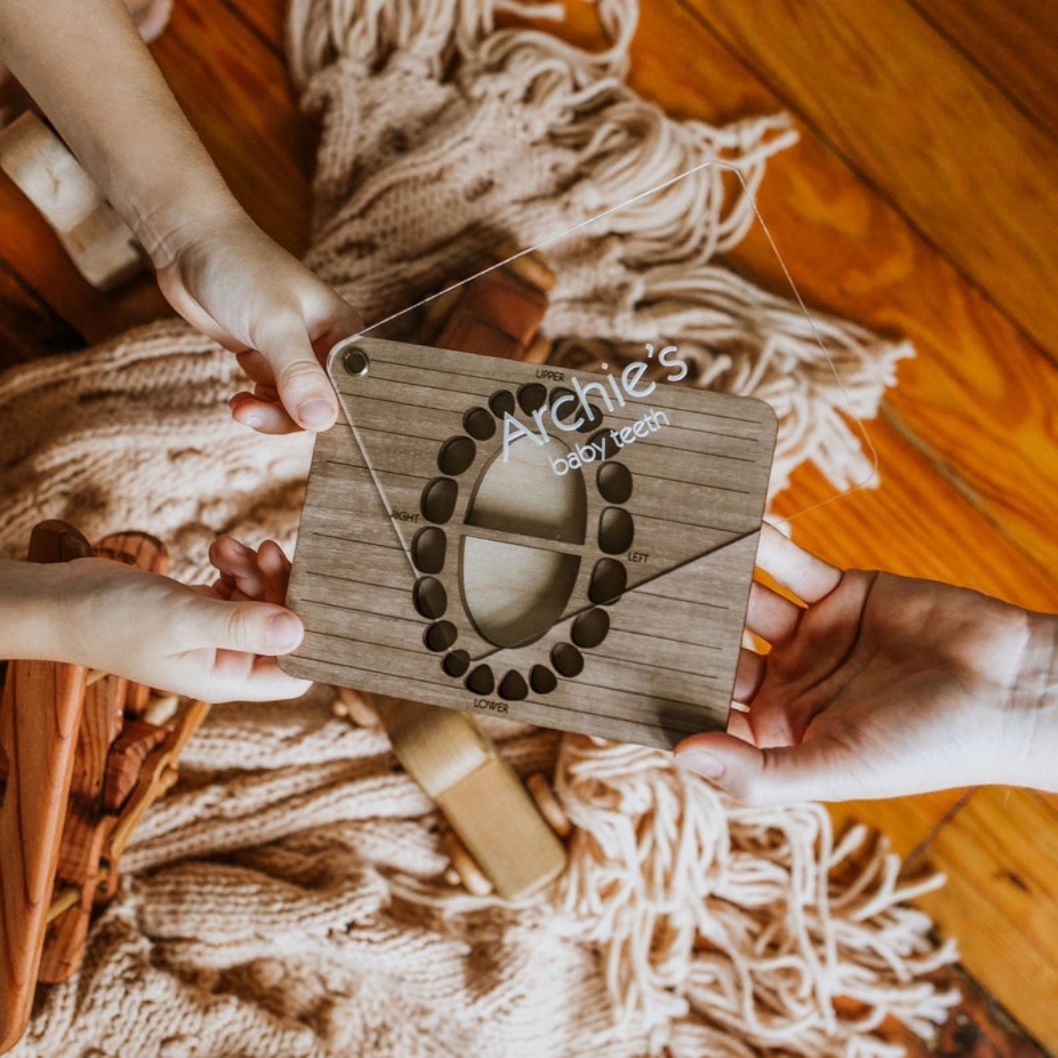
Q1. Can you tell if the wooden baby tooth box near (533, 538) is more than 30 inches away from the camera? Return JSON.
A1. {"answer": false}

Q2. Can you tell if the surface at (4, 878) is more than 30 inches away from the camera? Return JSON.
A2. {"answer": false}

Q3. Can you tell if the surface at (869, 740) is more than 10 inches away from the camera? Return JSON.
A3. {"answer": true}

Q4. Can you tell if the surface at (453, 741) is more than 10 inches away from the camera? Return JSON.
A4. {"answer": true}

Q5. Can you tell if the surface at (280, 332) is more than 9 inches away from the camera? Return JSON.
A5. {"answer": true}

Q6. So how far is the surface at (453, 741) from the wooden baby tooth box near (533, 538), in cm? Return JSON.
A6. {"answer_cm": 15.2}

